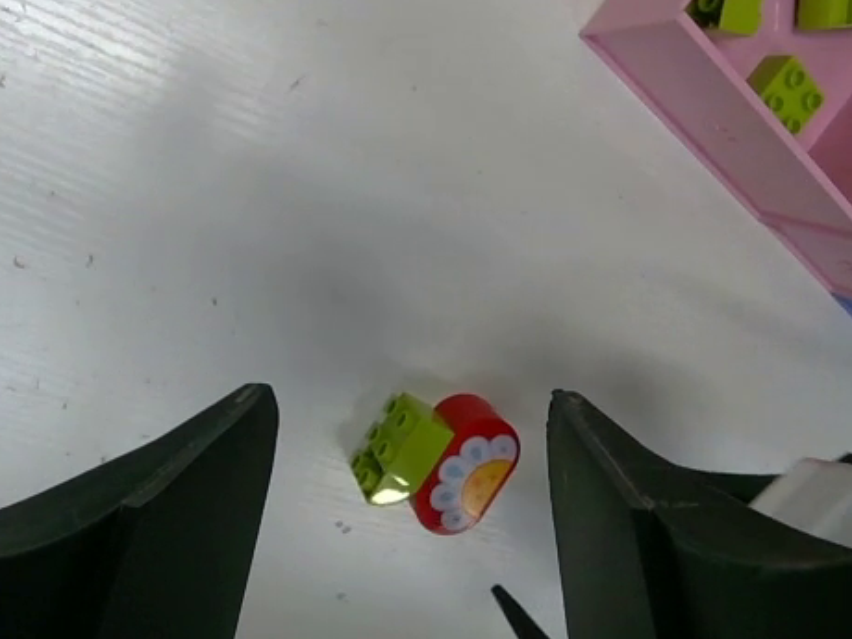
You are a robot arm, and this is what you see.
In relation to the square lime brick @ (408,439), is the green lego @ (784,84) right or left in the image?
Options: left | right
Answer: right
The square lime brick @ (408,439) doesn't move. Which direction in the frame, up or down, does the green lego @ (784,84) have to travel to reach it?
Options: up | down
Answer: down
Based on the image, is the square lime brick @ (408,439) more than 7 centimetres across?
Options: No | Yes
Answer: No
